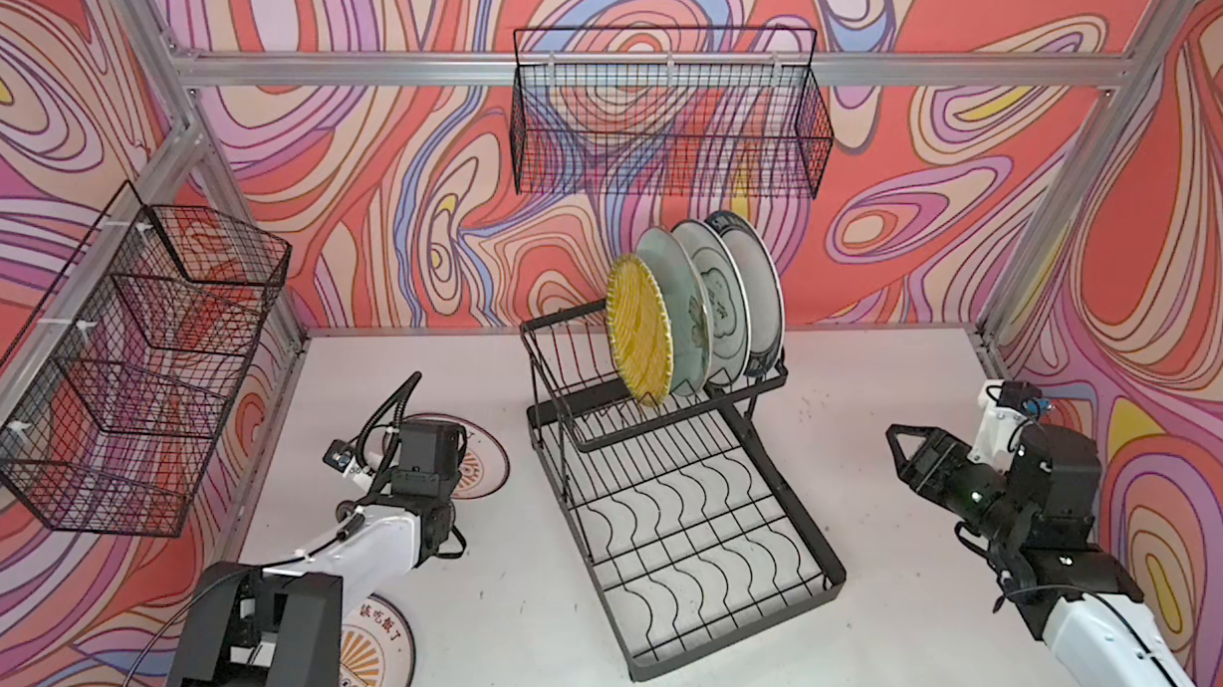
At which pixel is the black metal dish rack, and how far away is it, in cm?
(715, 538), 96.5 cm
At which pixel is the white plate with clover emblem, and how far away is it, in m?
(730, 345), 0.848 m
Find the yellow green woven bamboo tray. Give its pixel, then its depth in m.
(636, 324), 0.867 m
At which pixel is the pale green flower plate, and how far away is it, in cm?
(672, 267), 82.5 cm
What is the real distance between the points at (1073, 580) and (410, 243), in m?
0.97
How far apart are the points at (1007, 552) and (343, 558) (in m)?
0.55
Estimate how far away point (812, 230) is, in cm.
113.2
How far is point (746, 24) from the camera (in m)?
0.90
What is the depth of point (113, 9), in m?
0.83
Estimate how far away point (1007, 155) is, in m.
1.03
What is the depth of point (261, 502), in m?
1.03
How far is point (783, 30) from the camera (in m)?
0.91
